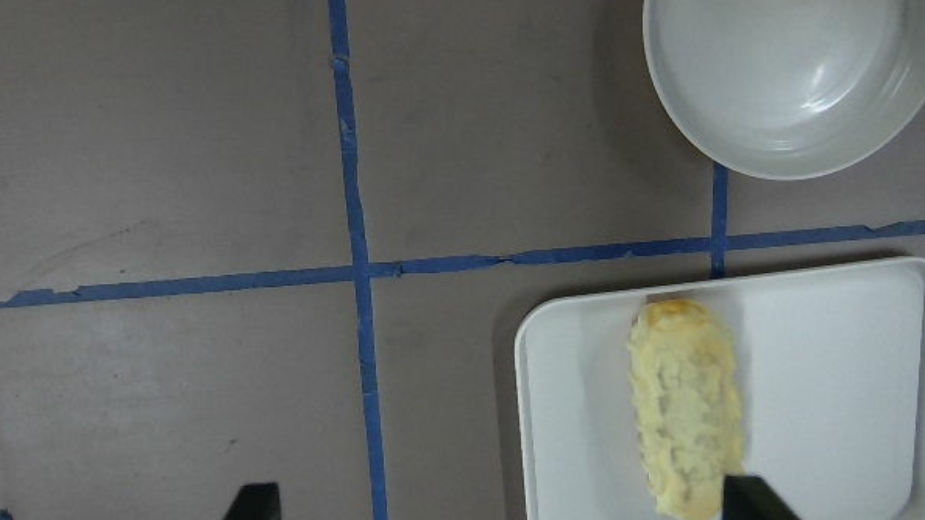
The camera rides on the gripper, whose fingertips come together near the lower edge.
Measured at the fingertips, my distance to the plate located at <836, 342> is 17.1 in.
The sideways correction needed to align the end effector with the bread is 5.6 in right.
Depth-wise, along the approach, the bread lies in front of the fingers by 11.5 in.
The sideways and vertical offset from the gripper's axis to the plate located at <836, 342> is 10.4 in right and 2.0 in down.
